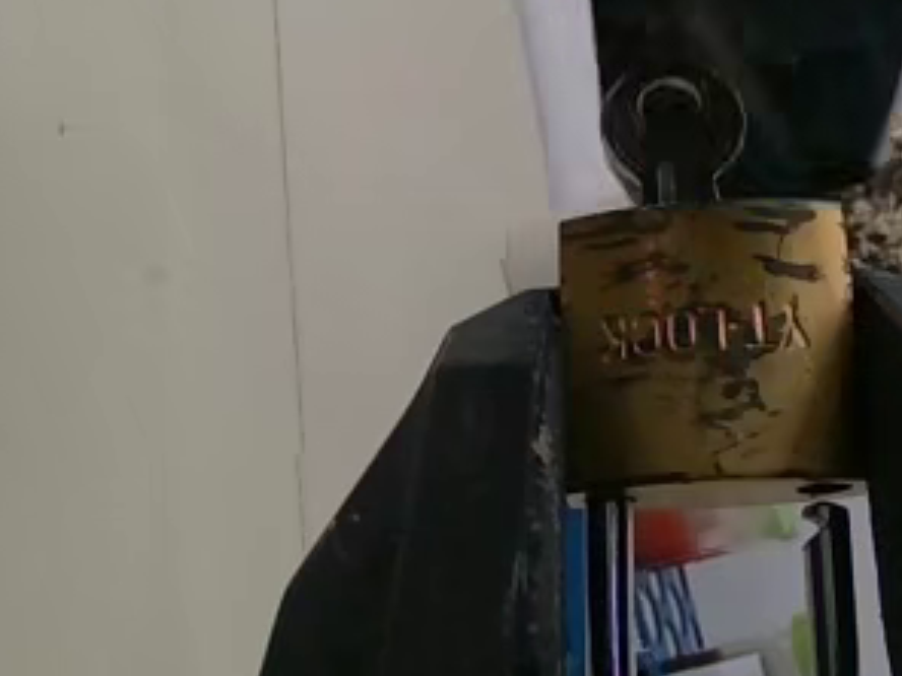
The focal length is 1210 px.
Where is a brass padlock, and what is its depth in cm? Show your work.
Pixel: (705, 345)
Edges: (566, 348), (853, 340)
Size in the image = sqrt((853 - 566)^2 + (348 - 340)^2) = 287 px
Real size ≈ 2.2 cm
Distance from the camera = focal length * real size / size in the image = 1210 * 2.2 / 287 = 9.3 cm
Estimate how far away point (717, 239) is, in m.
0.093
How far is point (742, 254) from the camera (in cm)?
9.3
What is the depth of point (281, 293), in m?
0.375
